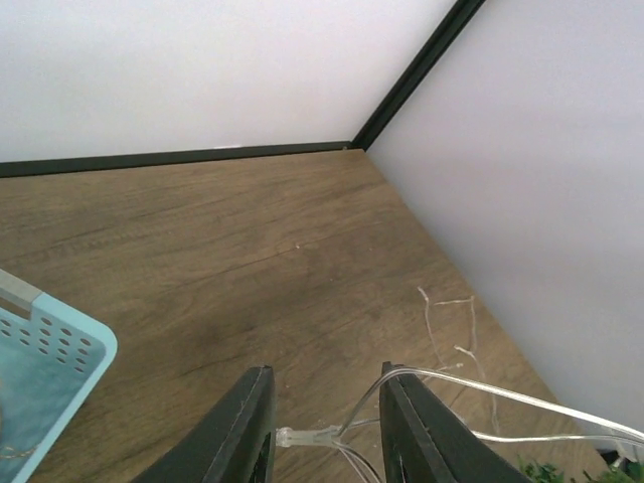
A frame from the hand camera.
### In this picture, how far from the camera is the spot at (67, 386)? Answer in millimeters. A rough figure will do.
308 mm

### Please determine whether the spot at (384, 18) is closer to the camera than the spot at (249, 352). Yes or no?
no

### which of the spot at (257, 416) and the spot at (379, 15) does the camera see from farther away
the spot at (379, 15)

### I'm wondering how far the spot at (384, 18) is from the spot at (379, 15). Answer in millimeters. A rough figure will do.
16 mm

### Let me know the depth of the spot at (134, 345). Answer in millimeters. A rough figure will do.
362 mm

### Estimate depth: the spot at (562, 198). Answer in millimeters. A rough figure will do.
634 mm

### What's the distance between the spot at (257, 416) and the spot at (134, 345)? Answer in millimeters. A rough figure will do.
333 mm

